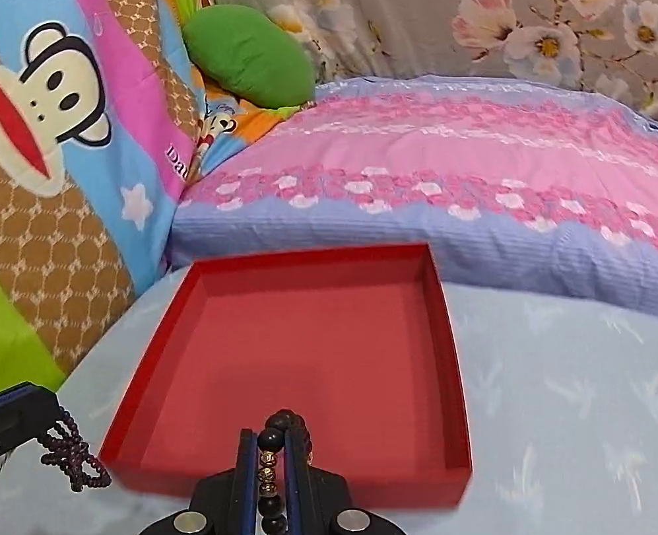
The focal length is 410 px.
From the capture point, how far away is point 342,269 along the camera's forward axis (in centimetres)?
40.6

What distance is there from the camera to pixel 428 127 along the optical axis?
724 mm

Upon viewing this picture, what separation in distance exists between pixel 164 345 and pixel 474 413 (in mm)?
262

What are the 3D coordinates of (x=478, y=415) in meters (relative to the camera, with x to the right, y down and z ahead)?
(0.114, 0.104, 0.274)

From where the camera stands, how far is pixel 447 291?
0.40 metres

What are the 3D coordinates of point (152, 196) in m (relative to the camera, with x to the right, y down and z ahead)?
(-0.228, -0.101, 0.501)

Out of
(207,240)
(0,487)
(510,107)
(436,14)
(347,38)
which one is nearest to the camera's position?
(0,487)

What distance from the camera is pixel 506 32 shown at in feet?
2.88

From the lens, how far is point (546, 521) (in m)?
0.20

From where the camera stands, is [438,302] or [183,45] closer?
[438,302]

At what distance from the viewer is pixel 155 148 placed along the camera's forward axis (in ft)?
1.73

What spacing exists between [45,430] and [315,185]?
1.536 feet

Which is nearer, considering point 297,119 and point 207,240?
point 207,240

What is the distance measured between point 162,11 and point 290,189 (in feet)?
1.63

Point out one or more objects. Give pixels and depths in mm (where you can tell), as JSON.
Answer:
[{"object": "dark bead bracelet", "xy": [274, 493]}, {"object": "purple bead string", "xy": [72, 460]}, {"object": "red tray", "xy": [303, 360], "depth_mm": 341}]

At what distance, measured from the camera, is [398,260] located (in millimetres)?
396

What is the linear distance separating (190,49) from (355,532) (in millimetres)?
926

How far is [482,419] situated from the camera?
271 millimetres
